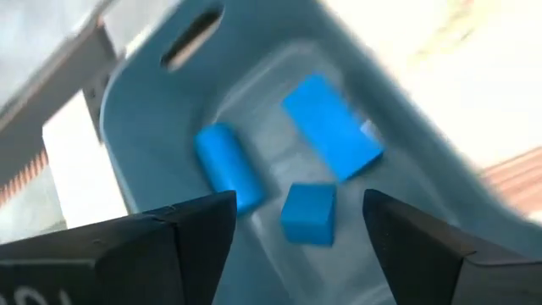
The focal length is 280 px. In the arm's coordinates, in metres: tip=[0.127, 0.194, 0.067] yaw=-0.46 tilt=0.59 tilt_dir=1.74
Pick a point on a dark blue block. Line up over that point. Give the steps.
Dark blue block: at (307, 215)
Spot straight below the gripper: (332, 196)
Offset right in the picture ≈ -0.015 m
Offset up in the picture ≈ -0.012 m
Picture right, in the arm's axes = (cos(yaw), sin(yaw)) = (cos(-0.46), sin(-0.46)) = (0.896, -0.444)
Picture up, in the arm's axes = (-sin(yaw), cos(yaw)) = (0.444, 0.896)
Move = offset right × picture right + offset up × picture up = -0.015 × (0.896, -0.444) + (-0.012) × (0.444, 0.896) = (-0.019, -0.004) m
Goal = tip + move = (0.127, 0.194) + (-0.019, -0.004) = (0.108, 0.190) m
Distance to move = √((-0.019)² + (-0.004)²) = 0.019 m
Already lined up (within 0.02 m)? 0.019 < 0.02, so yes
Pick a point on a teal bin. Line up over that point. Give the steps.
Teal bin: at (277, 41)
Spot straight below the gripper: (332, 196)
Offset right in the picture ≈ -0.034 m
Offset up in the picture ≈ 0.108 m
Picture right, in the arm's axes = (cos(yaw), sin(yaw)) = (cos(-0.46), sin(-0.46)) = (0.896, -0.444)
Picture up, in the arm's axes = (-sin(yaw), cos(yaw)) = (0.444, 0.896)
Move = offset right × picture right + offset up × picture up = -0.034 × (0.896, -0.444) + 0.108 × (0.444, 0.896) = (0.017, 0.112) m
Goal = tip + move = (0.127, 0.194) + (0.017, 0.112) = (0.144, 0.306) m
Distance to move = √(0.017² + 0.112²) = 0.113 m
Already lined up (within 0.02 m)? 0.113 ≥ 0.02, so no
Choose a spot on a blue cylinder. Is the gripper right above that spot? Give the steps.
Blue cylinder: at (230, 172)
Spot straight below the gripper: (332, 196)
Offset right in the picture ≈ -0.070 m
Offset up in the picture ≈ 0.017 m
Picture right, in the arm's axes = (cos(yaw), sin(yaw)) = (cos(-0.46), sin(-0.46)) = (0.896, -0.444)
Picture up, in the arm's axes = (-sin(yaw), cos(yaw)) = (0.444, 0.896)
Move = offset right × picture right + offset up × picture up = -0.070 × (0.896, -0.444) + 0.017 × (0.444, 0.896) = (-0.055, 0.046) m
Goal = tip + move = (0.127, 0.194) + (-0.055, 0.046) = (0.072, 0.240) m
Distance to move = √((-0.055)² + 0.046²) = 0.072 m
Lined up (within 0.02 m)? 0.072 ≥ 0.02, so no
